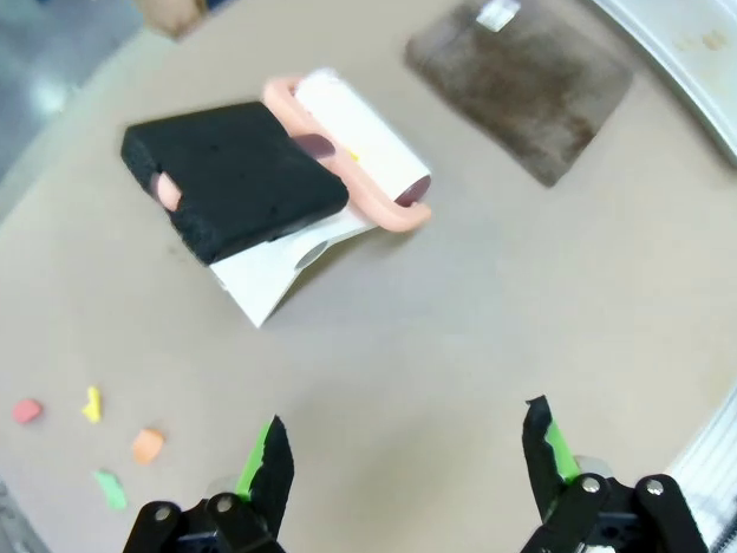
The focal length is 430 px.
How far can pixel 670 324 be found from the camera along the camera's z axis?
302mm

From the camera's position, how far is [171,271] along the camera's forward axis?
0.309 m

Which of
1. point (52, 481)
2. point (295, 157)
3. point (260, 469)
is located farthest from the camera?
point (52, 481)

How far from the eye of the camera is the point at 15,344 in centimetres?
30.0

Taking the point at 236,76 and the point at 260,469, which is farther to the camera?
the point at 236,76

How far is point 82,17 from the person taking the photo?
1188 mm

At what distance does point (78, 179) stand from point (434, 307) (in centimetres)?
33.0

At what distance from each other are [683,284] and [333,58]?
1.182 ft

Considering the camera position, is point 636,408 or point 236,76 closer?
point 636,408

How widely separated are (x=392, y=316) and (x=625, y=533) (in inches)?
9.30

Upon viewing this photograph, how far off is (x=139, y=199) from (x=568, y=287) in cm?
35.0

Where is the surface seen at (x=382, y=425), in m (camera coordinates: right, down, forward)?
(0.010, 0.106, 0.294)

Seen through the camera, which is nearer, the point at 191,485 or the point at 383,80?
the point at 191,485

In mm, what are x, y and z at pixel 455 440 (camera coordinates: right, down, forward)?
(63, 119, 293)

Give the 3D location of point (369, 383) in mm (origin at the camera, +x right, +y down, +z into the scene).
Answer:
(0, 76, 298)

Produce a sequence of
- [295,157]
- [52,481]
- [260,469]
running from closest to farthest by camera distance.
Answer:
[260,469], [295,157], [52,481]

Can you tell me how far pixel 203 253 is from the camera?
0.527ft

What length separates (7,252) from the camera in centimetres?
31.3

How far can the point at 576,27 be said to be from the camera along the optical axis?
33.6cm

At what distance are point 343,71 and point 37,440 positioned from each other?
1.399 feet

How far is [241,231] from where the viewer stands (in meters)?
0.167

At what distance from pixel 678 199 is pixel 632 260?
86 mm

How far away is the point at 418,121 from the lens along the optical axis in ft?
1.061
